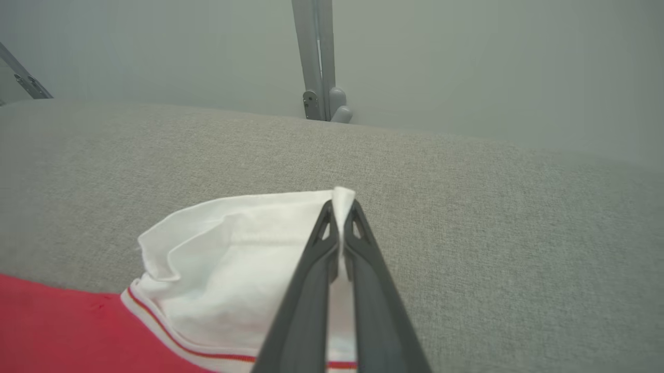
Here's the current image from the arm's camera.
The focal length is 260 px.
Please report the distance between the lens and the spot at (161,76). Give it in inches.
roughly 22.9 inches
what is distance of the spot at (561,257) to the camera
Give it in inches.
roughly 7.0 inches
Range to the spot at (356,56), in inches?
roughly 18.2 inches
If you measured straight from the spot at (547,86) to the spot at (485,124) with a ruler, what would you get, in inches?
roughly 4.2 inches
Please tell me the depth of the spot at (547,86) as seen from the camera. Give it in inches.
roughly 16.2 inches
